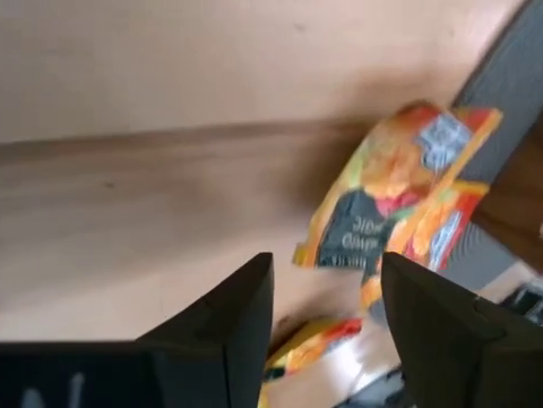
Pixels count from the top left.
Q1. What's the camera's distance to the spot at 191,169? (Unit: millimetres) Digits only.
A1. 93

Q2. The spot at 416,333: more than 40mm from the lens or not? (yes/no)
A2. yes

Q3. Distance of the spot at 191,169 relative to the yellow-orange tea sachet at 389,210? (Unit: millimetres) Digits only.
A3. 69

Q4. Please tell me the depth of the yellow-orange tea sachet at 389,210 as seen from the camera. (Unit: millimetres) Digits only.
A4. 124

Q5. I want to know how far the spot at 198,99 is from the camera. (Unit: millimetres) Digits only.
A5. 82

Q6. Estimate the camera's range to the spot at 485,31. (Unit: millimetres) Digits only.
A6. 115

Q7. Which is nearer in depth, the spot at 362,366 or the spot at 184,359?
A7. spot at 184,359

